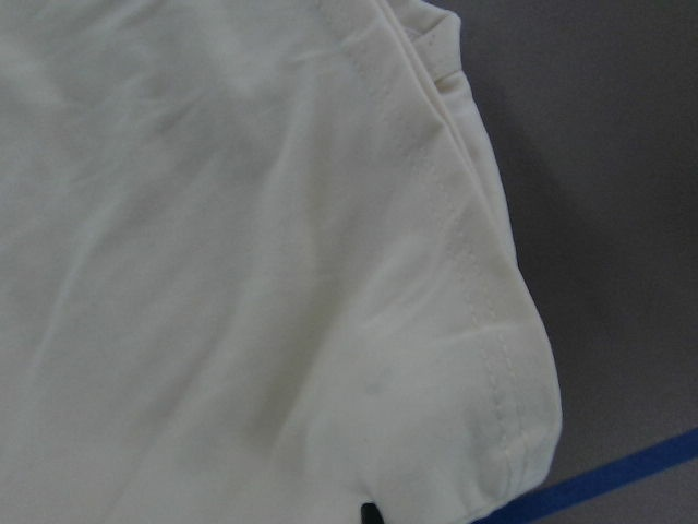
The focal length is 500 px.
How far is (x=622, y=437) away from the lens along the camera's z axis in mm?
186

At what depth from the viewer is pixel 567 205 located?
0.185 meters

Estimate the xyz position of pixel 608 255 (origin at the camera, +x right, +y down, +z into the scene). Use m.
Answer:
(0.094, -0.002, 0.184)

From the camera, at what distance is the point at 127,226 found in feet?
0.676

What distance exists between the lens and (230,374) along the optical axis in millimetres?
195

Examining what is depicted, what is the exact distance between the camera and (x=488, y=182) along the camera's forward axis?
7.37 inches

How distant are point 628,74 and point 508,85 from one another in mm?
42

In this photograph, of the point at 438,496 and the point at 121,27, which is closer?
the point at 438,496

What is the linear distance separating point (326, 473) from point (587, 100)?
16.1cm

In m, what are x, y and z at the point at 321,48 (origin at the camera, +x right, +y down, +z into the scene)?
(-0.011, -0.081, 0.193)

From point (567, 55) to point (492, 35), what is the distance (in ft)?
0.092

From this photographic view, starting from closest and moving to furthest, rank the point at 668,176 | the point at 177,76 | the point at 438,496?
1. the point at 438,496
2. the point at 668,176
3. the point at 177,76

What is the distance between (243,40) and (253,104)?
0.083ft

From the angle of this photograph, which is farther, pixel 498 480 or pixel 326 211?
pixel 326 211

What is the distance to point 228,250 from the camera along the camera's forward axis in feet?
0.666

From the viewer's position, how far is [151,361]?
0.201 m

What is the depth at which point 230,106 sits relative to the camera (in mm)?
196

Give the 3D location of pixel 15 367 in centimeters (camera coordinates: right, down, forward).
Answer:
(-13.6, 4.3, 20.4)

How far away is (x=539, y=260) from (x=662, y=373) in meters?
0.060

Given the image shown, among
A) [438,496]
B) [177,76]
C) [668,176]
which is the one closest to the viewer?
[438,496]

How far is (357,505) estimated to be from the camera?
0.158 metres

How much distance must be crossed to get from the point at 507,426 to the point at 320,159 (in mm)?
118

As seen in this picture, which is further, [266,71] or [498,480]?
[266,71]
